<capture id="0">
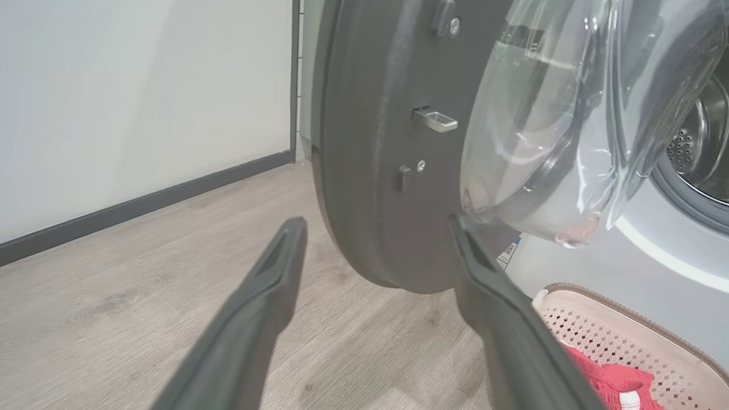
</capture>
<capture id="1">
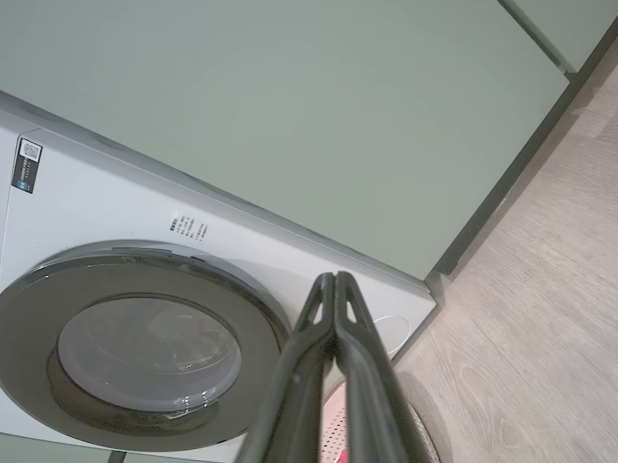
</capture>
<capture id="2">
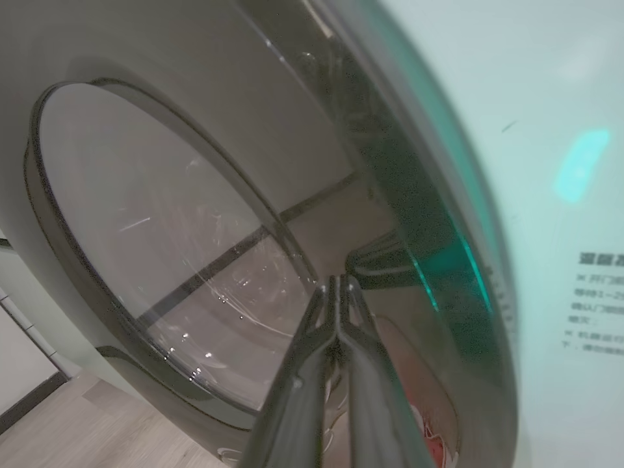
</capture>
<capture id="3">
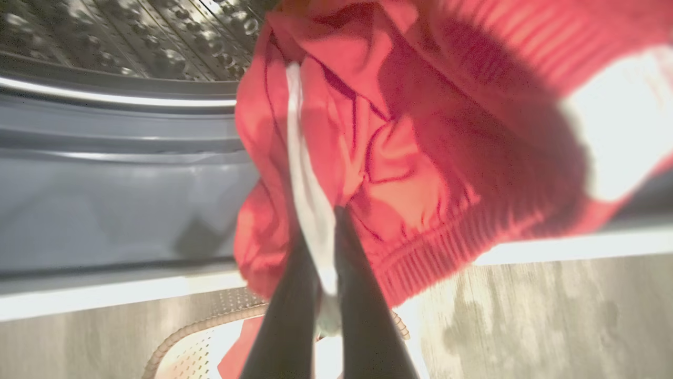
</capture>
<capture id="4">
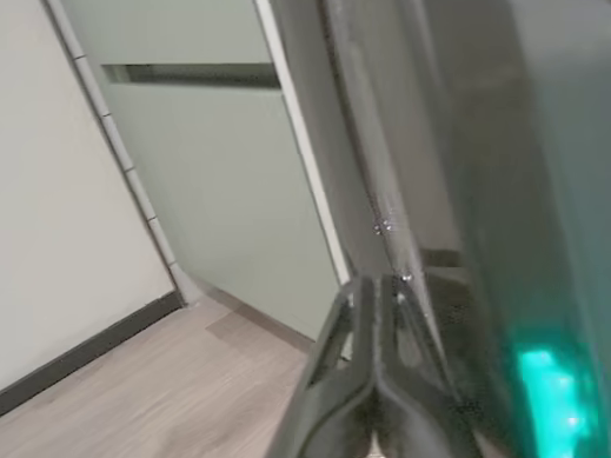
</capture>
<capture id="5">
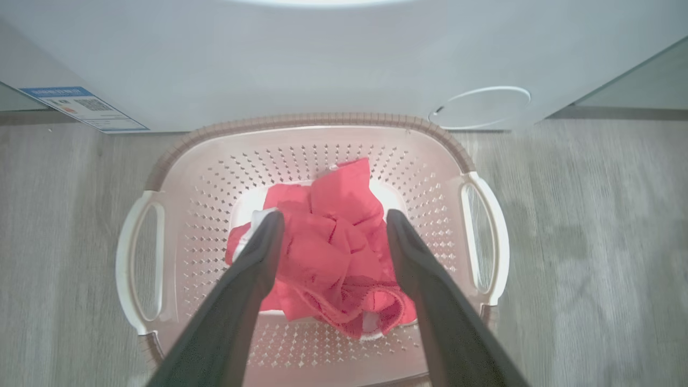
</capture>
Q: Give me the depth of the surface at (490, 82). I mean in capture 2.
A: 112mm
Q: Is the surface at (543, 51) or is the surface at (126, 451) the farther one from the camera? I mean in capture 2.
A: The surface at (126, 451)
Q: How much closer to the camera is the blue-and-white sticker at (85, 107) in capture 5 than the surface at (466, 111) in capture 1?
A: 207mm
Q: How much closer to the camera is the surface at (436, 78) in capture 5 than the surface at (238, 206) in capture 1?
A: 248mm
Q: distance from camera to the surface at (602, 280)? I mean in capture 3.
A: 600mm
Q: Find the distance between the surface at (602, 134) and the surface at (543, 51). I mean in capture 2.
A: 34mm
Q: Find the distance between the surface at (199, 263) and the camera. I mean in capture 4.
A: 1140mm
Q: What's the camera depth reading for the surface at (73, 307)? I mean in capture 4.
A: 1178mm
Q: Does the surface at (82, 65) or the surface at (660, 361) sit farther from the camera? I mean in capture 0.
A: The surface at (82, 65)
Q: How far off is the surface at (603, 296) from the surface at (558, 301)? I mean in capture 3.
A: 158mm
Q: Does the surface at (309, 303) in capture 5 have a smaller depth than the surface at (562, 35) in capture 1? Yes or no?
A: Yes
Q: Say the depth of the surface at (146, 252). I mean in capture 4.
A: 1242mm
